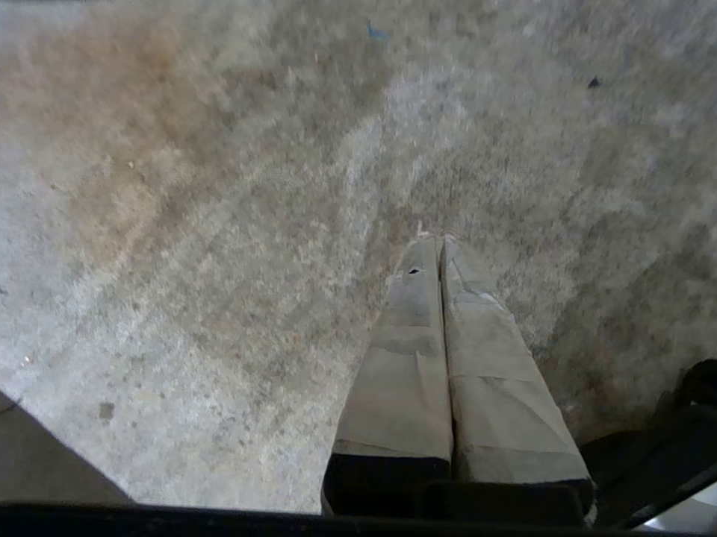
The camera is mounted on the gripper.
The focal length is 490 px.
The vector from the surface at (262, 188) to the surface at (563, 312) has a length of 14.5 in.
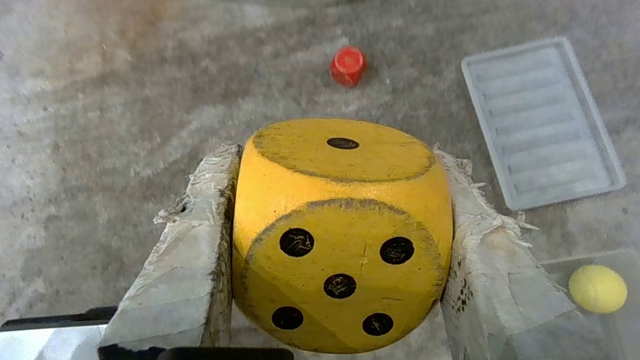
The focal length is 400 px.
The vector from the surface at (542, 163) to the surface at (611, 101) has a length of 6.4 in.
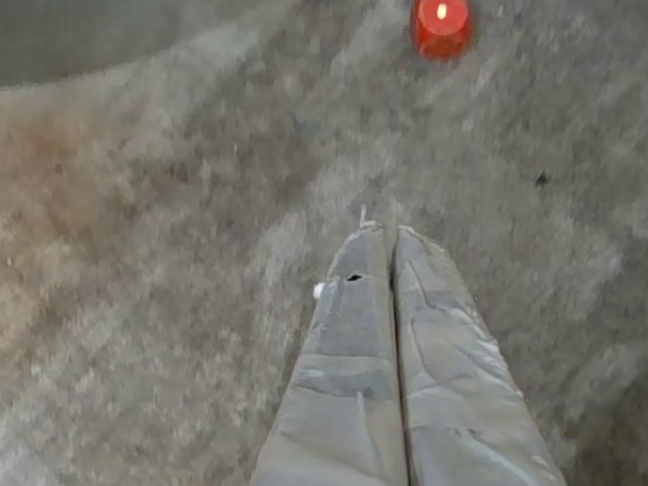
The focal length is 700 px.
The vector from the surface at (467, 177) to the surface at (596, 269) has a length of 5.9 in.
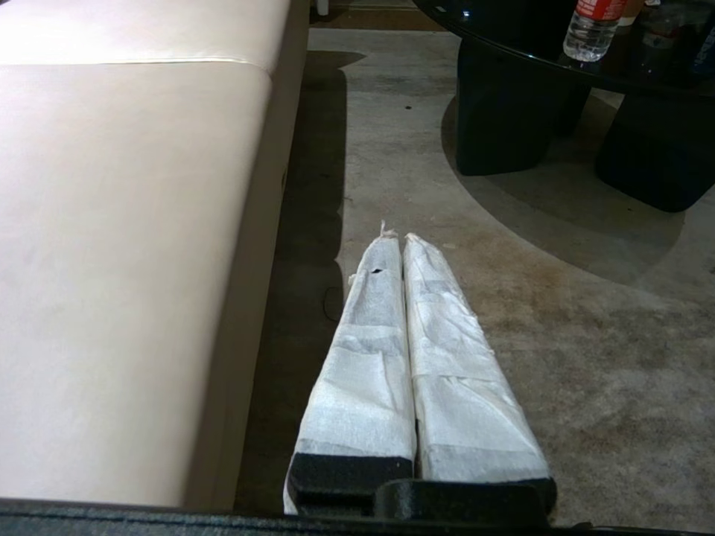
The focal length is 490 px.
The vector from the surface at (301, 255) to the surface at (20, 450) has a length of 29.6 in.
